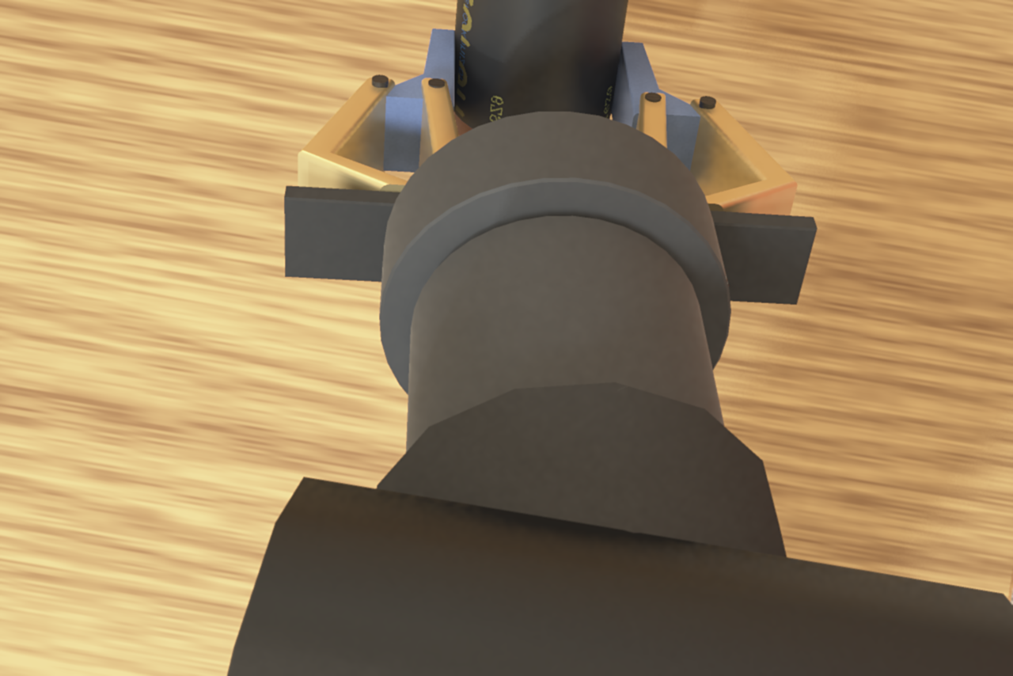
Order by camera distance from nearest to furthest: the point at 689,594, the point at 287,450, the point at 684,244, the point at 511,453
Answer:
the point at 689,594
the point at 511,453
the point at 684,244
the point at 287,450

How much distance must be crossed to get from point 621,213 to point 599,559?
0.117 meters

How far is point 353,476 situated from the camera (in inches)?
23.52

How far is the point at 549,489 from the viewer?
0.789ft

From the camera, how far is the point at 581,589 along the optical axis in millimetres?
207

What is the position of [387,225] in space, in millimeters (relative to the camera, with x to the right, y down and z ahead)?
(-29, -27, 349)

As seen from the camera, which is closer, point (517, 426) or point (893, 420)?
point (517, 426)

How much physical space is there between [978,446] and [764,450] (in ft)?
0.287

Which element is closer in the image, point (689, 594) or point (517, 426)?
point (689, 594)

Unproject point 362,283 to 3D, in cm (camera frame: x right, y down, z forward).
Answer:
(-5.9, -2.2, 60.0)

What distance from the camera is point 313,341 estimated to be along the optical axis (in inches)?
23.61

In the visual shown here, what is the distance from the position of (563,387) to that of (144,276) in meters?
0.378

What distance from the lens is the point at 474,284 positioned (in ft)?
0.994

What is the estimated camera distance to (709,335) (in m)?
0.338

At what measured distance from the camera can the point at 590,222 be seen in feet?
1.024

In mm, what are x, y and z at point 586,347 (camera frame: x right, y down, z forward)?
(15, 2, 278)

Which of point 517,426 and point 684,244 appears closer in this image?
point 517,426

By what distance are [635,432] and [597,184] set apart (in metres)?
0.077

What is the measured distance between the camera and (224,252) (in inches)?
23.66

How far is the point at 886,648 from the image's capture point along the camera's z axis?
0.674ft

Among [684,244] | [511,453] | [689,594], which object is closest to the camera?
[689,594]

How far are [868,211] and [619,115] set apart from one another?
216mm

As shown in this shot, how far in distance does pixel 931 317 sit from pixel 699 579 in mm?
414
